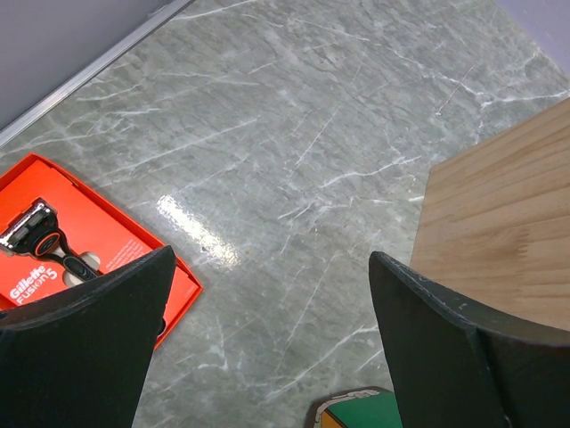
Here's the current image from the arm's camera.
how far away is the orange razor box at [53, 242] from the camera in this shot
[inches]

Somewhere near 10.5 in.

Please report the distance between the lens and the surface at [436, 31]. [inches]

The depth is 17.5 in.

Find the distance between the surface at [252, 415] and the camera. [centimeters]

It's 29.4 cm away.

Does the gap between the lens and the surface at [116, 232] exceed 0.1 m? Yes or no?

yes

